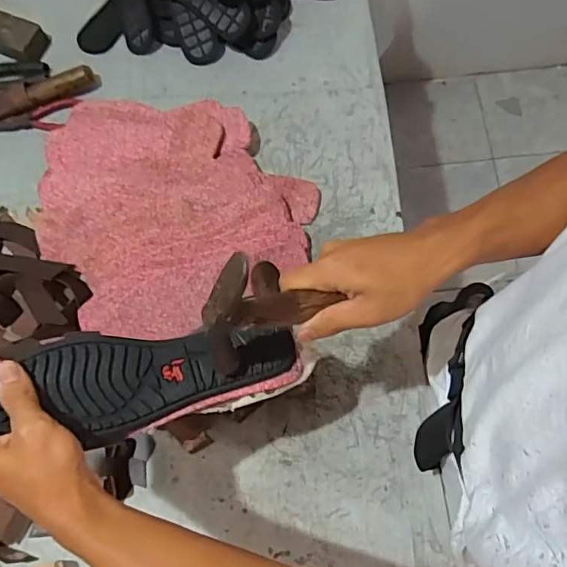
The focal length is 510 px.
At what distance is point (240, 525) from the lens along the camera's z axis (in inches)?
22.48

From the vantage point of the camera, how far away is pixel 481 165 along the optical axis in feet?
4.817

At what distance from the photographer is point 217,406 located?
44.1 centimetres

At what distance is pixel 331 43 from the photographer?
78.3 cm

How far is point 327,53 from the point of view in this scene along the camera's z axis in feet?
2.551

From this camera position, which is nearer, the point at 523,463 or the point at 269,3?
the point at 523,463

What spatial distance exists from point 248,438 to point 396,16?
1.226m

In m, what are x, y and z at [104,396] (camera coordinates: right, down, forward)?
(-0.138, 0.089, 0.411)

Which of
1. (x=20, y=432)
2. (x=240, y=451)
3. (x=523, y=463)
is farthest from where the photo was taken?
(x=240, y=451)

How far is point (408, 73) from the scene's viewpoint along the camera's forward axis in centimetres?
153.5

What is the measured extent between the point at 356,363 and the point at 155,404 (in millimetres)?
271

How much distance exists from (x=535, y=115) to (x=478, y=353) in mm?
1333

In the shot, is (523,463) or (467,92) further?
(467,92)

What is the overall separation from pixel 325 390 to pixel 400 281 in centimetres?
27.9

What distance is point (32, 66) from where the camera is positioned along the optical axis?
0.796 meters

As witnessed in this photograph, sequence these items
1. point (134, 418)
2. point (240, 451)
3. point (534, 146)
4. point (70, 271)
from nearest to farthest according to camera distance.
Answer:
1. point (134, 418)
2. point (240, 451)
3. point (70, 271)
4. point (534, 146)

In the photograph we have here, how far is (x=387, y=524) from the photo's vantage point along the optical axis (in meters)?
0.546

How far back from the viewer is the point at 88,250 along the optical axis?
0.663m

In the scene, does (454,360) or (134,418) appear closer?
(134,418)

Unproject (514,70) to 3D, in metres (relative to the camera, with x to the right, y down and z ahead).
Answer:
(0.705, -0.646, 1.536)

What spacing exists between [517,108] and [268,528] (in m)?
1.424

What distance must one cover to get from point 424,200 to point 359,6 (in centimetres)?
65.1

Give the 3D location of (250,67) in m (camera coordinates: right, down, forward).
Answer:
(-0.045, -0.313, 0.783)
